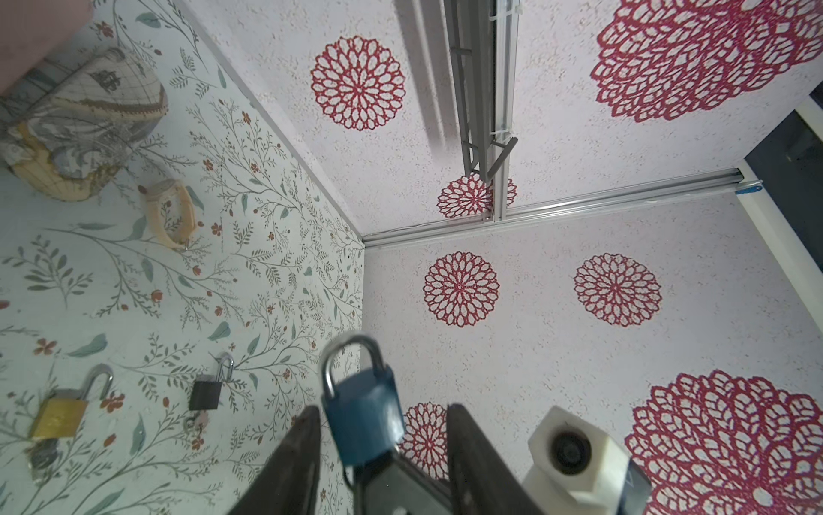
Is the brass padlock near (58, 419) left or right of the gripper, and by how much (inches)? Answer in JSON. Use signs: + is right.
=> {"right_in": -9.7}
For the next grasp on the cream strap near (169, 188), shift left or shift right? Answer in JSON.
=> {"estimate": "left"}
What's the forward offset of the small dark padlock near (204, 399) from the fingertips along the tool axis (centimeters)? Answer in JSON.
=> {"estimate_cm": 16.5}
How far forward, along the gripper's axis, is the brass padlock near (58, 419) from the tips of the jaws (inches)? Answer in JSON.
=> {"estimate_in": 3.3}
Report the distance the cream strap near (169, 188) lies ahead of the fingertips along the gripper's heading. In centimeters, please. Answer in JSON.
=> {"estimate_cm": 26.1}
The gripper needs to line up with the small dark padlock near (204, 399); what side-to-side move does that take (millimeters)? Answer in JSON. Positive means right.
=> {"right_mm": -204}
